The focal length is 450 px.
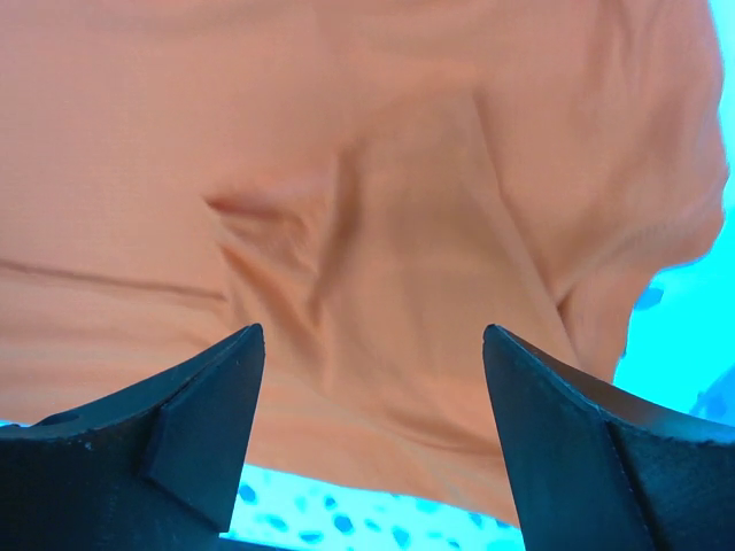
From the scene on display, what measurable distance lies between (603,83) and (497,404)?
0.462ft

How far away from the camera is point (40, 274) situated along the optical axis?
271mm

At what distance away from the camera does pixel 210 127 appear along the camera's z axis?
0.218 m

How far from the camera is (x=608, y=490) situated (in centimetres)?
7.0

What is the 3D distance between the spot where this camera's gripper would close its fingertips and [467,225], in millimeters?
92

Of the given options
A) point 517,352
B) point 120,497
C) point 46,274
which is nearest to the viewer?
point 120,497

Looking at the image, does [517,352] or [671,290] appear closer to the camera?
[517,352]

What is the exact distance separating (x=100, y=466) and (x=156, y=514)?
0.071 feet

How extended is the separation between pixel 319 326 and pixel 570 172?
0.148m

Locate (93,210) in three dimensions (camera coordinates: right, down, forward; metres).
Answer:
(-0.156, -0.040, 0.247)

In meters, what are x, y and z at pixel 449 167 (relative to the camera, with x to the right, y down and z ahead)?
(0.033, -0.053, 0.207)

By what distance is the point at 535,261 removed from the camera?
0.218 m

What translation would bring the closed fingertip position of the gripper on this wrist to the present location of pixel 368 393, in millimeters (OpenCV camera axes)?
(-4, 47, 115)

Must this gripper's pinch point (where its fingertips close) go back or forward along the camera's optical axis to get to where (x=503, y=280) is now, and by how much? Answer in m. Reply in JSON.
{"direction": "forward", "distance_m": 0.075}

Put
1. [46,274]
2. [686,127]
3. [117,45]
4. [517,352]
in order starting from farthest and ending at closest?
[46,274] → [117,45] → [686,127] → [517,352]

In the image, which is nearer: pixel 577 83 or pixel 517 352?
pixel 517 352

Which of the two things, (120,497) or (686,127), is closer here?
(120,497)

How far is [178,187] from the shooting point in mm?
233

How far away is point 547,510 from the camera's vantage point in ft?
0.312

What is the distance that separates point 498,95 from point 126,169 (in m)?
0.189

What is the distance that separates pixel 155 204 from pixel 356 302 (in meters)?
0.119

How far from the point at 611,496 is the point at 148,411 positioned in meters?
0.077

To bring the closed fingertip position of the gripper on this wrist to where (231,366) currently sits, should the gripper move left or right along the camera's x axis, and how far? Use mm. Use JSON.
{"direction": "left", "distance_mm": 36}

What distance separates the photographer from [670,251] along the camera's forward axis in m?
0.205

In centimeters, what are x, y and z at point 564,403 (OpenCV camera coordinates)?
(3.6, 2.3, 8.6)

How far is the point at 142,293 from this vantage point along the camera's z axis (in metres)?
0.263

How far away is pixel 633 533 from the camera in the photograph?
0.067 meters
